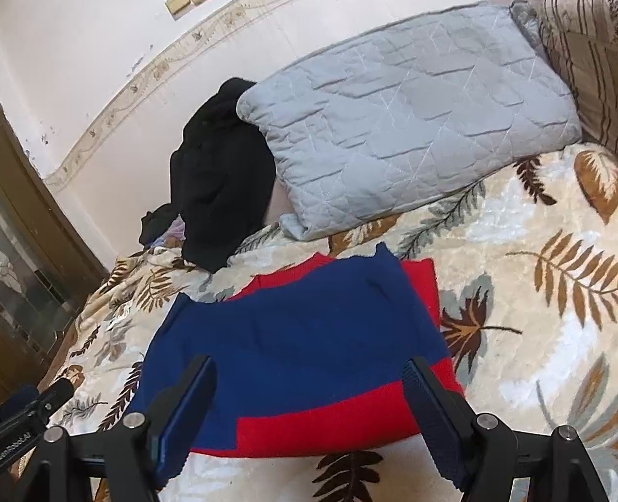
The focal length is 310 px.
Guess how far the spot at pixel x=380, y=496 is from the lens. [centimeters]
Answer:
From the lens, the spot at pixel x=380, y=496 is about 17.0 cm away.
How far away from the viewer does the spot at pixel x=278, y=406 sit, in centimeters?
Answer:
The spot at pixel x=278, y=406 has a depth from the camera of 26.5 cm.
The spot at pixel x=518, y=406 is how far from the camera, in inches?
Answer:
Relative to the camera, the spot at pixel x=518, y=406 sits at a depth of 6.8 in.
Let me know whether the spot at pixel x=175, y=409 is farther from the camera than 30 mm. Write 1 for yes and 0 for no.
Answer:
1
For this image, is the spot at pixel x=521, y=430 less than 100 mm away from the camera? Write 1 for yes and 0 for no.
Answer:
0
